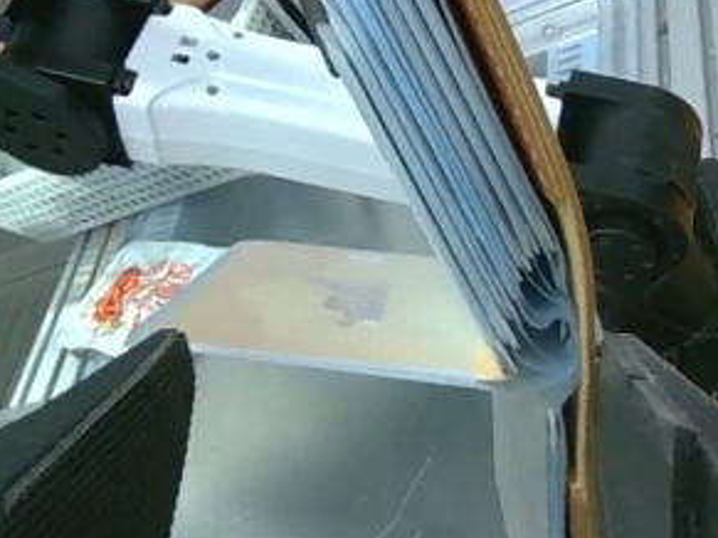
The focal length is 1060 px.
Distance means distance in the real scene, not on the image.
what is distance between the point at (470, 531) and the point at (97, 233)
Answer:
516mm
Compute the depth of the point at (255, 494) in camera coordinates.
Answer:
649mm
Depth of the point at (97, 233) from the viewer?
Answer:
944mm
What's the z-distance of the point at (99, 507) from the camera?
Answer:
112mm
